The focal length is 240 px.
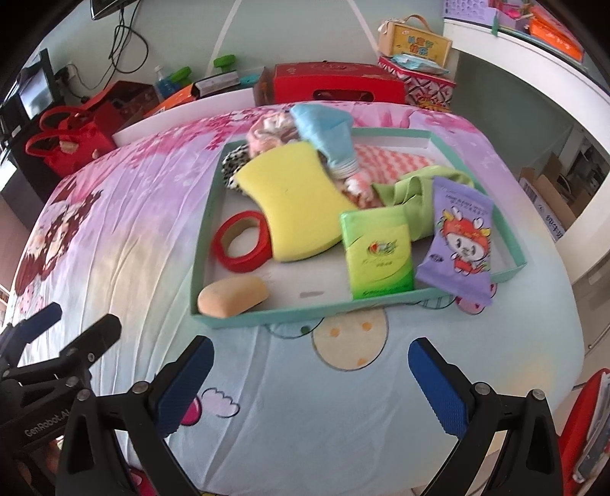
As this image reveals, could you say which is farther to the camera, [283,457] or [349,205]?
[349,205]

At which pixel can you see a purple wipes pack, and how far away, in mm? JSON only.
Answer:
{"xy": [459, 240], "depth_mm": 143}

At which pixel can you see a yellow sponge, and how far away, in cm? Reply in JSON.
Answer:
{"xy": [297, 198], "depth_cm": 17.8}

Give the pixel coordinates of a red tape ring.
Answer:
[242, 242]

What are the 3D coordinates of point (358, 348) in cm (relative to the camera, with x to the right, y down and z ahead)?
(3.6, 5.7, 16.0)

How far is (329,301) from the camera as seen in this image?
179mm

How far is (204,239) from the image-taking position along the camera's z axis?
0.191 metres

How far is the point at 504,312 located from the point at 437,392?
0.158m

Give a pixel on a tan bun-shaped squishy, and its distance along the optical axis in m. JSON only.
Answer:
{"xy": [233, 292], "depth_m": 0.144}

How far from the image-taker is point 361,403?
139mm

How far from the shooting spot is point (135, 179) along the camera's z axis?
29.5 centimetres

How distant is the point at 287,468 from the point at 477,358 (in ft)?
0.545

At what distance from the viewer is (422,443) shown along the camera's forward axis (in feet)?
0.388

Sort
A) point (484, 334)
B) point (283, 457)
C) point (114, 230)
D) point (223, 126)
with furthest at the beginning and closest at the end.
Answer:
1. point (223, 126)
2. point (114, 230)
3. point (484, 334)
4. point (283, 457)

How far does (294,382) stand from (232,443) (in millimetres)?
66

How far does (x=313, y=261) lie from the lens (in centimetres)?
19.7

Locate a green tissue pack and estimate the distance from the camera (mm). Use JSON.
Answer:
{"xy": [378, 254], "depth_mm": 153}

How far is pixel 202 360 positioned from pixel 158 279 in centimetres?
14.8

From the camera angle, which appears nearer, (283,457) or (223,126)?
(283,457)

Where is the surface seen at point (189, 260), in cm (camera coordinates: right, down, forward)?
(-11.5, -0.9, 20.6)

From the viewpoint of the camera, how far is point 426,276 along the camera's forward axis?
144mm

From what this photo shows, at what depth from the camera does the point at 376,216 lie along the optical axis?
0.151m

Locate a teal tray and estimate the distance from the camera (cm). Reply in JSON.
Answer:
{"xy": [305, 314], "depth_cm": 15.9}
